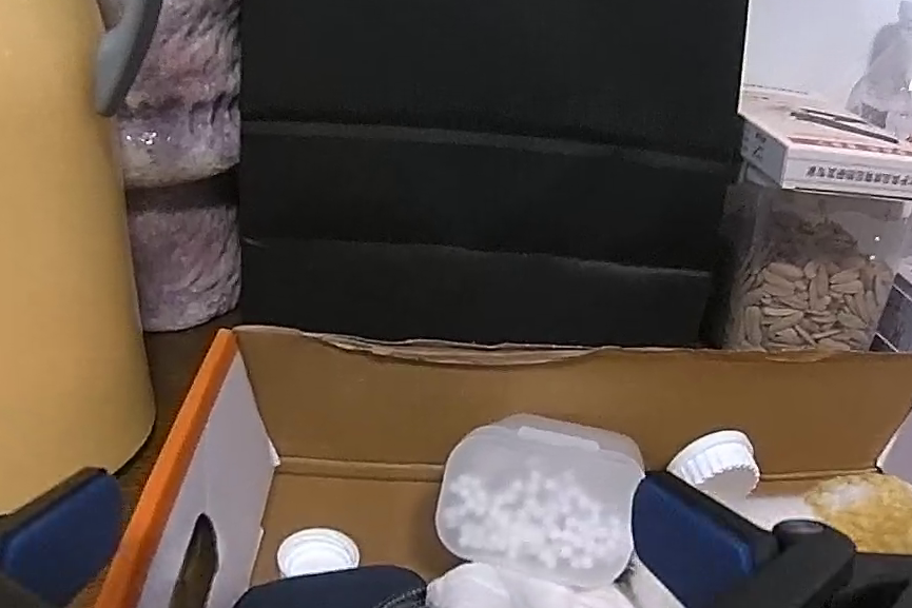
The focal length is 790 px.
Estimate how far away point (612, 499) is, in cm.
23.7
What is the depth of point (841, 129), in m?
0.347
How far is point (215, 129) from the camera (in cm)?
40.5
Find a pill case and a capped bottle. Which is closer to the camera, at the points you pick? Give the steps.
Pill case: pixel (537, 499), depth: about 24.1 cm
Capped bottle: pixel (317, 551), depth: about 27.3 cm
Compare the depths: 24.1 < 27.3
Answer: pill case
